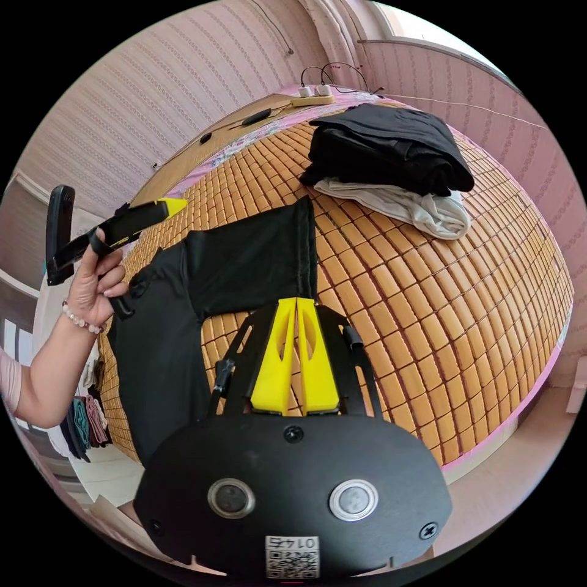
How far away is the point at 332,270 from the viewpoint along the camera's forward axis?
23.4cm

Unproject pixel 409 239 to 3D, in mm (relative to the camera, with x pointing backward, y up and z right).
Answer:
(-205, 86, 170)

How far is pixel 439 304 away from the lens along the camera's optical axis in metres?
0.172

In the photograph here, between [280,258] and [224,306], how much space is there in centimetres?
12.1

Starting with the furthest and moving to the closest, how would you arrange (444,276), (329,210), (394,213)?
(329,210)
(394,213)
(444,276)

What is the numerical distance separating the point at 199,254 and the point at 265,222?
0.166m

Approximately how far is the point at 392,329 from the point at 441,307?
7.4 centimetres

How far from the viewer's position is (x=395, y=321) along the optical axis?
0.190 meters

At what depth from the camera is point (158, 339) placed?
1.075 ft

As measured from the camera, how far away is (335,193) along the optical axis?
0.260 metres

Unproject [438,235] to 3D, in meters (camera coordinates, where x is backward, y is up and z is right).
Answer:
(-0.182, 0.091, 0.207)

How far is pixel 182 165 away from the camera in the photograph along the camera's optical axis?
697mm

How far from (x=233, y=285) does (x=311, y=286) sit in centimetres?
13.6

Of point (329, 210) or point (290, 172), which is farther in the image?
point (290, 172)

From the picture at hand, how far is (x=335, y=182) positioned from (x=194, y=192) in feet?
1.626

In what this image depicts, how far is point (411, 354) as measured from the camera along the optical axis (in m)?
0.173

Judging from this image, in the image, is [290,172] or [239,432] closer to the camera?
[239,432]

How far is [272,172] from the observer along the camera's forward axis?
34.6 centimetres

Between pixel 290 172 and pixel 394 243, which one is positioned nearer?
pixel 394 243

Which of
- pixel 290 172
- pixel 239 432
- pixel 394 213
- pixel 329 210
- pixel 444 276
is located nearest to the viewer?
pixel 239 432

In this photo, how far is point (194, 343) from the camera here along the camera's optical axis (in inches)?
10.98

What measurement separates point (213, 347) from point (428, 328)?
0.322 metres

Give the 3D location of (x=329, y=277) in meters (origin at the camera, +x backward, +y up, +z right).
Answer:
(-0.233, 0.029, 0.052)
